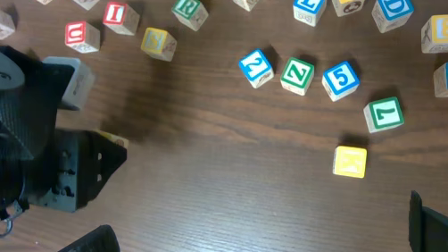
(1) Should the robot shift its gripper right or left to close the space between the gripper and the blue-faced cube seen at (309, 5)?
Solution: right
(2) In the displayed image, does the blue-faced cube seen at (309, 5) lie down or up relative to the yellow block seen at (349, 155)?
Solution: up
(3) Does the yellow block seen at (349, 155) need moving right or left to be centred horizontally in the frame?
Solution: left
